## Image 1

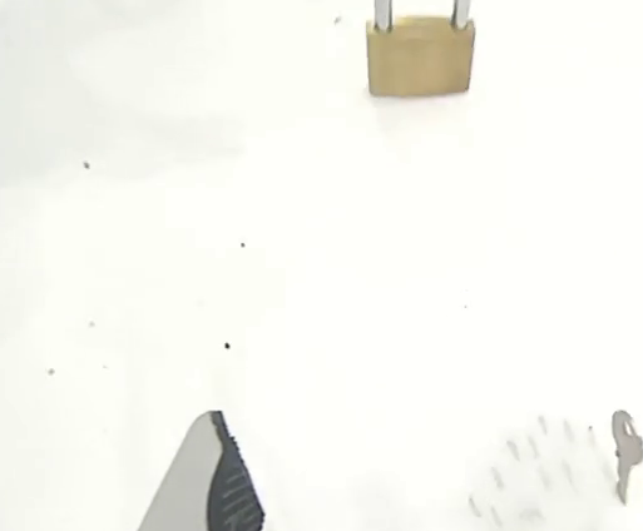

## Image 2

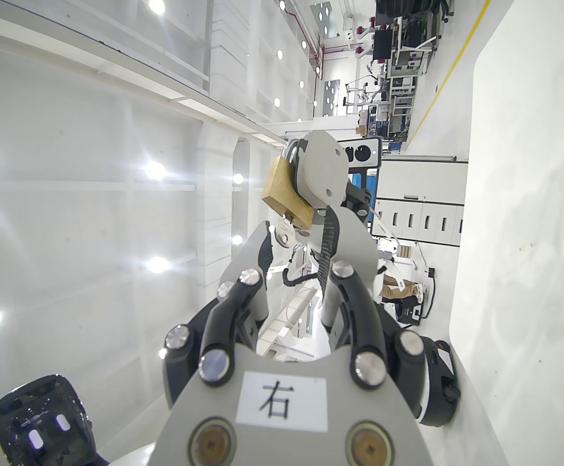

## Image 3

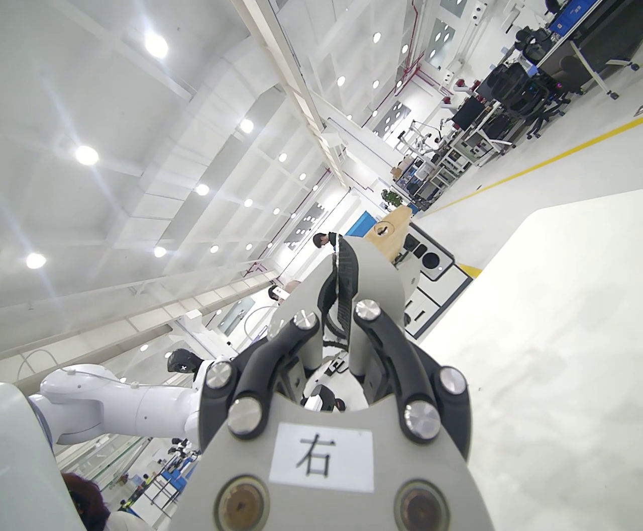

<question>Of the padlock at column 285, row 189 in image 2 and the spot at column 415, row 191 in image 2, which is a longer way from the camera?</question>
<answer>the spot at column 415, row 191 in image 2</answer>
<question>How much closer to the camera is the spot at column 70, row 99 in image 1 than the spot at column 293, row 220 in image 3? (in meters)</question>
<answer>6.111 metres</answer>
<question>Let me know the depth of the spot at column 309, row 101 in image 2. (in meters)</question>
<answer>5.968 metres</answer>
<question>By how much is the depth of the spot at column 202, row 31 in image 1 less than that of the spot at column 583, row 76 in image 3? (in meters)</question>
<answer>2.164 metres</answer>
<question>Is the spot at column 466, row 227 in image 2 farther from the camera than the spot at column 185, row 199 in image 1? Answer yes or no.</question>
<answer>yes</answer>
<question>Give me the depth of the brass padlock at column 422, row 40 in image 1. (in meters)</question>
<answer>0.262 metres</answer>
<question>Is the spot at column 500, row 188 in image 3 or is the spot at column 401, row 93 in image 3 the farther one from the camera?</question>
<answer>the spot at column 401, row 93 in image 3</answer>
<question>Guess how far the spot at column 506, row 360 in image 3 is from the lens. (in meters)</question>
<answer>0.311 metres</answer>
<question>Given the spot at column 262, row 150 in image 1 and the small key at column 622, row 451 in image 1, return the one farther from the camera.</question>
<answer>the spot at column 262, row 150 in image 1</answer>
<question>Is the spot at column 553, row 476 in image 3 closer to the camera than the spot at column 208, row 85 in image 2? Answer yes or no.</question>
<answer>yes</answer>
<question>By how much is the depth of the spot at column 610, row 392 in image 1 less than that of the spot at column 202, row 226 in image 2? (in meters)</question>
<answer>3.185 metres</answer>
